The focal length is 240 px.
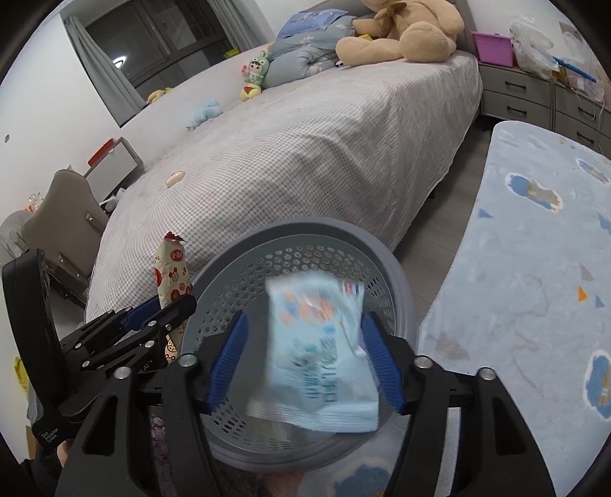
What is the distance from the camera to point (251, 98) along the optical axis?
125.3cm

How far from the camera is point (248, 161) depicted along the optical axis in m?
0.343

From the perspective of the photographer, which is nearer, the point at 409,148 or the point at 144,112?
the point at 409,148

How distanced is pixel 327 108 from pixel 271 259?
0.324m

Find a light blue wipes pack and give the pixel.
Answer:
(316, 355)

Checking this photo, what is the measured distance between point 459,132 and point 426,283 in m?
0.626

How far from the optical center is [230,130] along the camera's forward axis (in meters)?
0.596

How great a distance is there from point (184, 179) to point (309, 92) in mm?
455

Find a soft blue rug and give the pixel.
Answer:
(535,267)

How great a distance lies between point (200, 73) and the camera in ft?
3.964

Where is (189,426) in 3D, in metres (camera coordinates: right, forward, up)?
(-0.030, 0.043, -0.044)

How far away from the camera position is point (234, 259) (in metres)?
0.296

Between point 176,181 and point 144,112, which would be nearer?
point 176,181

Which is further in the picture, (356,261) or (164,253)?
(356,261)

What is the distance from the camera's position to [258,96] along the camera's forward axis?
110.0 centimetres

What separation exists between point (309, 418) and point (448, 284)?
5.90 inches

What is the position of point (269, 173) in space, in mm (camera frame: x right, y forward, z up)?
(-55, 335, 124)

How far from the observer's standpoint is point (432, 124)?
54.0cm

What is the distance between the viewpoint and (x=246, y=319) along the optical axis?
0.112 m
